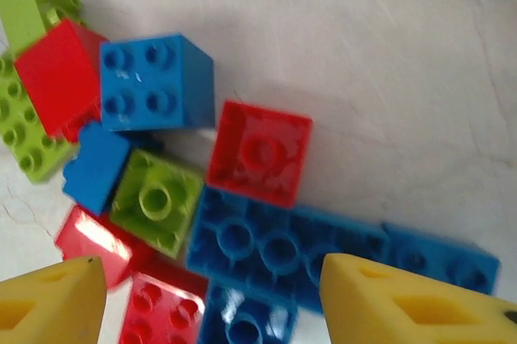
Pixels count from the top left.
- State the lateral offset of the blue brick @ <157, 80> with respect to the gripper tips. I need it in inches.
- 0.7 inches to the left
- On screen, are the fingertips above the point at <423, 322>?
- yes
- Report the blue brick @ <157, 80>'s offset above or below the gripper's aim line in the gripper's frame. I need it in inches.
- 1.2 inches up
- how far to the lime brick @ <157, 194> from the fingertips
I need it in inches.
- 2.4 inches
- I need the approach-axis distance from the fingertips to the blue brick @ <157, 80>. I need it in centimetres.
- 5.6 centimetres
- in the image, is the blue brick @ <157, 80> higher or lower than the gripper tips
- higher
